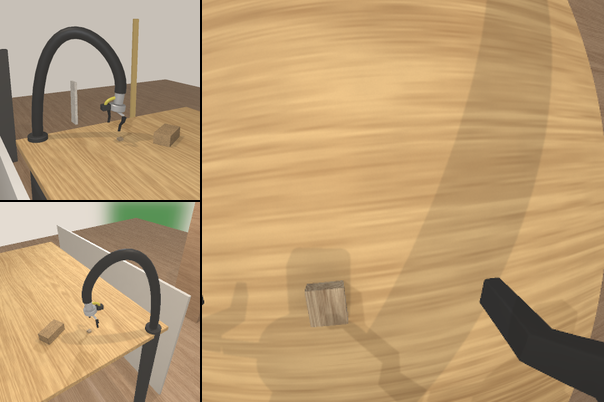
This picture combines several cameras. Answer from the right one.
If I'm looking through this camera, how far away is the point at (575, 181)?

17.9 cm

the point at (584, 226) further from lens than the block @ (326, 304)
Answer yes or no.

Yes

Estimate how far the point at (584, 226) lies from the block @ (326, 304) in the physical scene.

19.3 cm

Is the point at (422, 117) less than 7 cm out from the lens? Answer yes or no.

No

